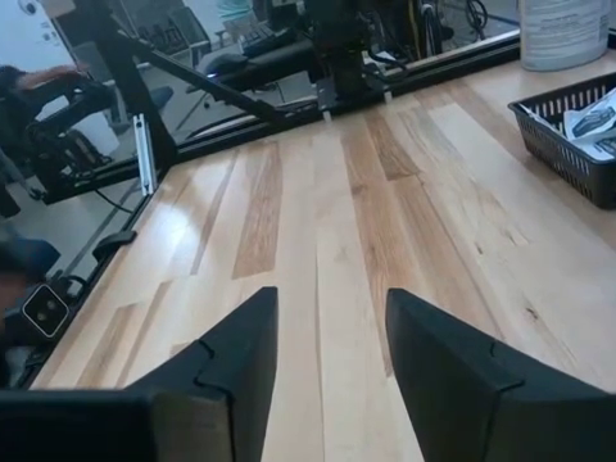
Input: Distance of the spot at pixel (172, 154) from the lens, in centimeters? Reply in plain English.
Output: The estimated depth of the spot at pixel (172, 154) from the camera is 78.5 cm.
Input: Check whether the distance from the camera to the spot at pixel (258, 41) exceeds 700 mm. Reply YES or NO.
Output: YES.
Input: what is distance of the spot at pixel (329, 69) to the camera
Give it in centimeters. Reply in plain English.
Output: Relative to the camera, the spot at pixel (329, 69) sits at a depth of 70.5 cm.
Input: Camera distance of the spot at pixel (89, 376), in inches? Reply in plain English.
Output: Relative to the camera, the spot at pixel (89, 376) sits at a depth of 13.5 in.
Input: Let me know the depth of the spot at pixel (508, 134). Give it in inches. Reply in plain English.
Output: The spot at pixel (508, 134) has a depth from the camera of 19.1 in.
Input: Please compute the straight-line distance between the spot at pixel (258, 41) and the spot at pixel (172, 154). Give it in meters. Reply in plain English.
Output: The Euclidean distance from the spot at pixel (258, 41) to the spot at pixel (172, 154) measures 0.542 m.
